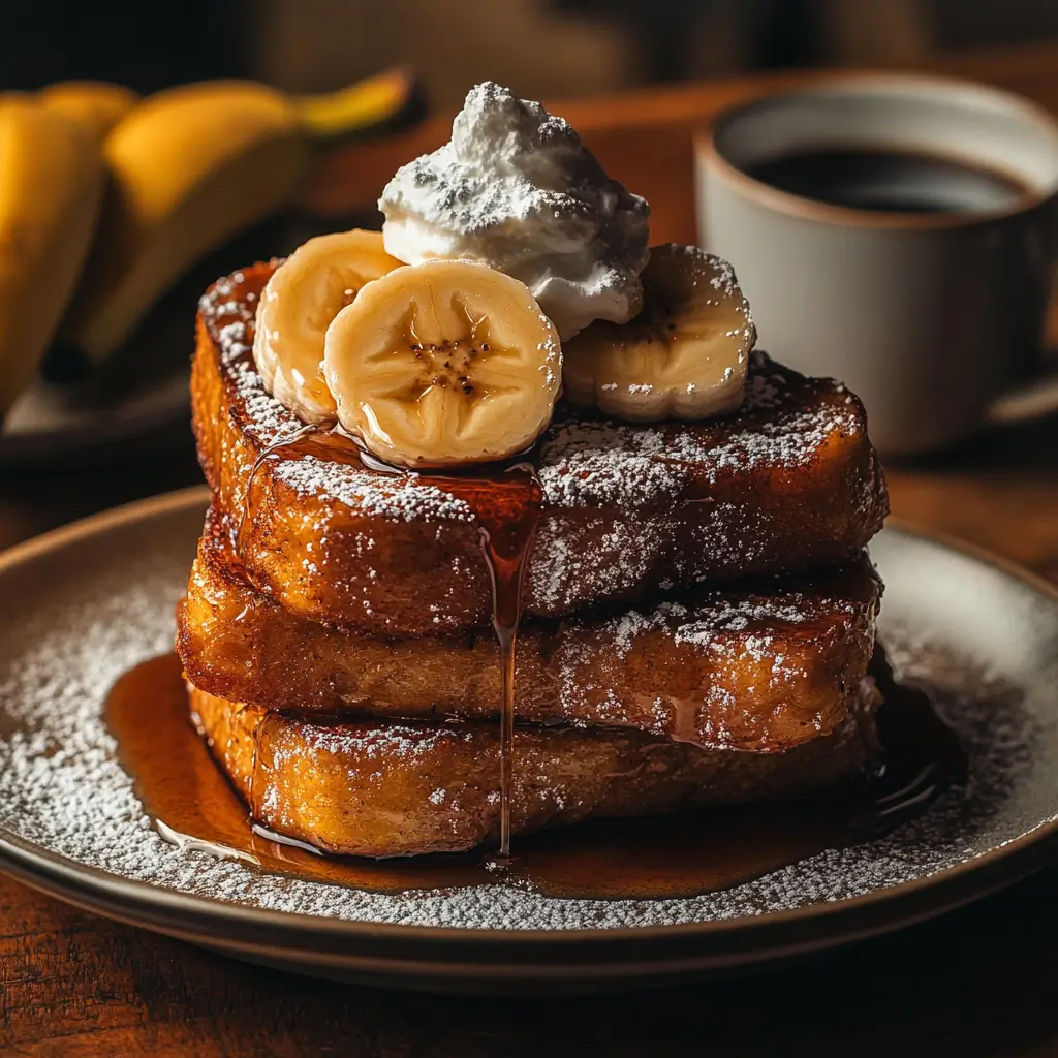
Looking from the camera, how much further away is the yellow banana @ (203, 185) than the top french toast slice @ (583, 474)? [centimetres] Roughly is fine.
=> Around 21 cm
I'm wondering how far the yellow banana @ (203, 185) is from pixel (625, 610). [centimetres] Roughly is fine.
=> Around 24 cm
Depth estimate for the banana slice @ (444, 365), please. [centimetres] Roughly is fine.
=> Around 35 cm
What's the range from the camera to pixel (625, 610)? [centimetres] Roughly is fine.
=> Around 36 cm
Measure how far the stack of french toast @ (607, 632) and the banana slice @ (444, 365) are from each other. [centimetres] Roughly is fine.
=> Around 5 cm
What depth would a depth sensor at the camera report for pixel (9, 614)? [centimetres] Roughly is fine.
=> Around 41 cm
What's nearer the camera in this picture, the stack of french toast @ (607, 632) or pixel (647, 149)?
=> The stack of french toast @ (607, 632)
